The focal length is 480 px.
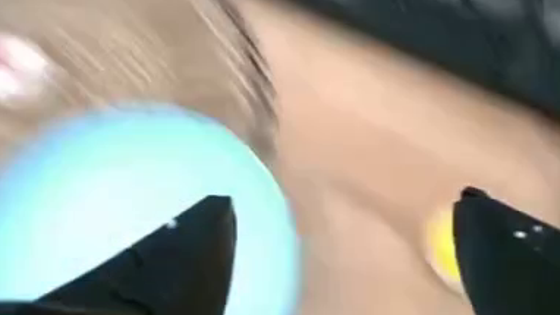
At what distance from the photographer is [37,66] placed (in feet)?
1.046

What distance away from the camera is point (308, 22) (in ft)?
1.139

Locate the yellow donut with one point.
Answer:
(443, 243)

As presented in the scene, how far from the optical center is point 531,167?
31.0 cm

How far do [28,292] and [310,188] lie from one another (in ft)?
0.542

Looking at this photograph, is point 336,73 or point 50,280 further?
point 336,73

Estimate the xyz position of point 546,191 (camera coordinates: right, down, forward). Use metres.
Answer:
(0.174, 0.022, 0.304)

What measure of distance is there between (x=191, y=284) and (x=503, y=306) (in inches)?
2.14

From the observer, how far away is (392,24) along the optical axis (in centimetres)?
33.8

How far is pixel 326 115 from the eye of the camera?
319 millimetres

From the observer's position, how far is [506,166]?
0.310 metres

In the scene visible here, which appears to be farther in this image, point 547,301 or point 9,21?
point 9,21

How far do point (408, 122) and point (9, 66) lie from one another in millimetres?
269

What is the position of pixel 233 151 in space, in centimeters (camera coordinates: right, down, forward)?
(-2.7, -0.4, 28.1)

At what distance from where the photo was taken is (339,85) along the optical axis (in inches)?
12.90

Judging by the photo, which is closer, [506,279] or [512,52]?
[506,279]

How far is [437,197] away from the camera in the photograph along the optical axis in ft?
0.986

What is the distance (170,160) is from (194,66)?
74 mm
